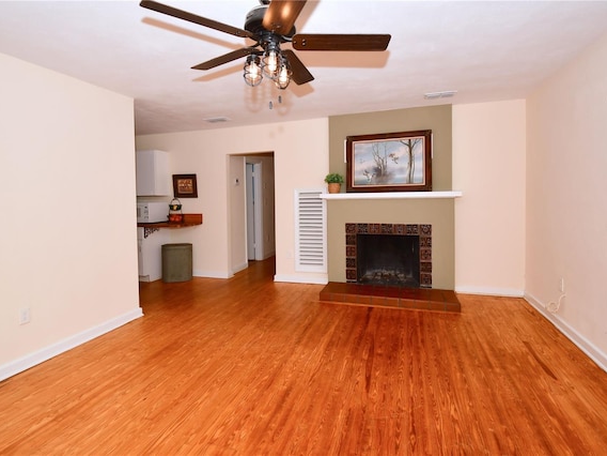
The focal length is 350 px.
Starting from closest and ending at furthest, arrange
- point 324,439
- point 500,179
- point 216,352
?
point 324,439, point 216,352, point 500,179

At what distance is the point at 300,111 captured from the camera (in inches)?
183

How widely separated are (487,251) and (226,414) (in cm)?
379

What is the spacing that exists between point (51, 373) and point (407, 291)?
12.0ft

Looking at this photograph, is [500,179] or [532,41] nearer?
[532,41]

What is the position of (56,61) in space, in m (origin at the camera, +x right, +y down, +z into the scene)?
(-2.00, -1.34, 2.83)

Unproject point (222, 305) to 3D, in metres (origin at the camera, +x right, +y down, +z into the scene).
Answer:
(-0.98, 0.94, 4.26)

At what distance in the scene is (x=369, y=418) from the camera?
2059 millimetres

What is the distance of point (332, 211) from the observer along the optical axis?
4.95 meters

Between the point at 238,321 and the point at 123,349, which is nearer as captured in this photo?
the point at 123,349

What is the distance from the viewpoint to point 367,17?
2.26 m

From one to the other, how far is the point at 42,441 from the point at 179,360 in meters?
1.02

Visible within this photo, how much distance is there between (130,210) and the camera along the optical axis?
3.85 metres

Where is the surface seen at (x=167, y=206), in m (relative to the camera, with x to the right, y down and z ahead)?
(-2.31, -0.37, 5.94)

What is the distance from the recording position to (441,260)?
454 cm

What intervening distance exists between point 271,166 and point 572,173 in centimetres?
549

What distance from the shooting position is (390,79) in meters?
3.42

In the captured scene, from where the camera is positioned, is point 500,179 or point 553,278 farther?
point 500,179

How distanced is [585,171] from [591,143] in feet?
0.76

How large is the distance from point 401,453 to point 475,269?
11.0 ft

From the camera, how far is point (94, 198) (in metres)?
3.41

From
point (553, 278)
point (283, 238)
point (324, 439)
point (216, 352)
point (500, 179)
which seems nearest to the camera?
point (324, 439)

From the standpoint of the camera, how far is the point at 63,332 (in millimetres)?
3105
